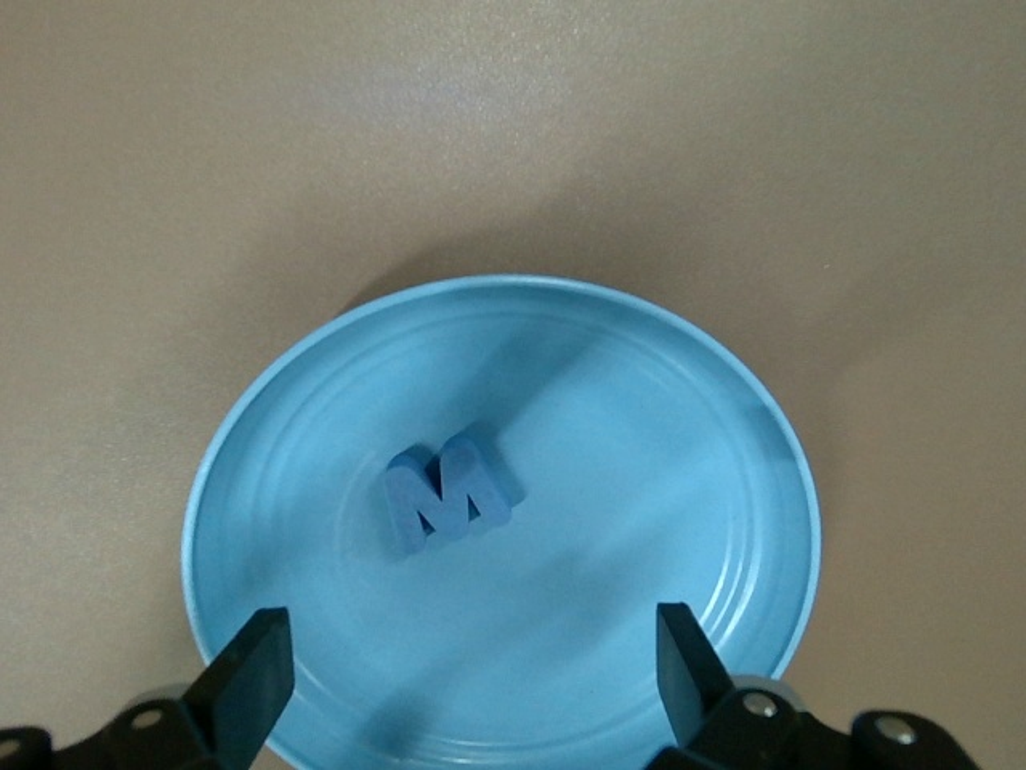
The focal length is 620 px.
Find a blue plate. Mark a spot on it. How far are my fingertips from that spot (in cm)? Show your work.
Where the fingertips would meet: at (475, 613), depth ≈ 16.4 cm
Blue plate: at (497, 648), depth ≈ 22.4 cm
Ahead = object depth - fingertip depth = 22.4 - 16.4 = 6.0 cm
Right of the fingertips ≈ 0.4 cm
Down from the fingertips ≈ 3.5 cm
Total distance = sqrt(ahead^2 + right^2 + down^2) = sqrt(6.0^2 + 0.4^2 + 3.5^2) = 7.0 cm
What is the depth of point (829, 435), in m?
0.21
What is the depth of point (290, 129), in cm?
17.3
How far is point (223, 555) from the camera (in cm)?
19.4
